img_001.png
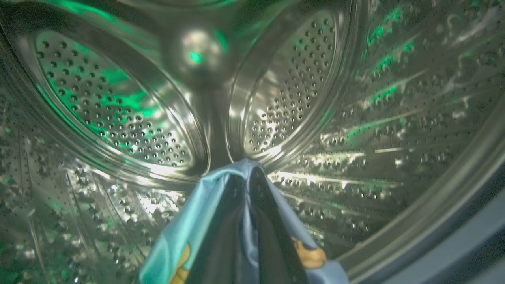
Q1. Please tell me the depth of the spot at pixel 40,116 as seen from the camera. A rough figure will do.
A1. 9 inches

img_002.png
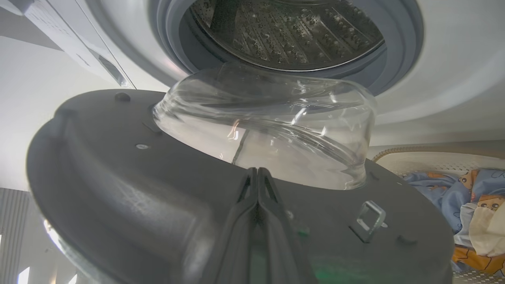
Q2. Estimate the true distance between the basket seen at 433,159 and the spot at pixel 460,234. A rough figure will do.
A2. 6 inches

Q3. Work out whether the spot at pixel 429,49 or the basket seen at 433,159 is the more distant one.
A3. The basket seen at 433,159

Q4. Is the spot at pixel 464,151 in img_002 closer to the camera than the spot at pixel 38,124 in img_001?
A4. No

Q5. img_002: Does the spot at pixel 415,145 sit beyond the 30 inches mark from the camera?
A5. No

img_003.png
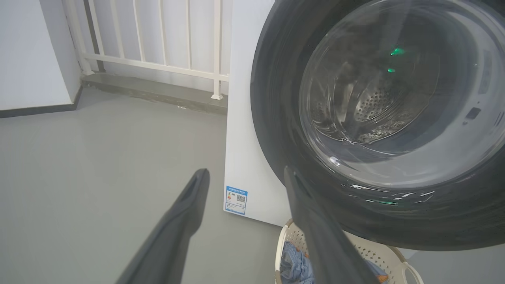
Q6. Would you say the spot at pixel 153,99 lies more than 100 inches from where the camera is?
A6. No

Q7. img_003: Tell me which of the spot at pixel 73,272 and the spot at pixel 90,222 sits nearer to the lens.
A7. The spot at pixel 73,272

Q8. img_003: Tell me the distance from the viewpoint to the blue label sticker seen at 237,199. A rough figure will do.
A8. 24 inches

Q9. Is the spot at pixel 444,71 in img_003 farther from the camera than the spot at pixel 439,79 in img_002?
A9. Yes

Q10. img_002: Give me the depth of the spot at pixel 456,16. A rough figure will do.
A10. 6 inches

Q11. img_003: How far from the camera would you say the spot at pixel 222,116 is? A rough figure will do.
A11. 54 inches

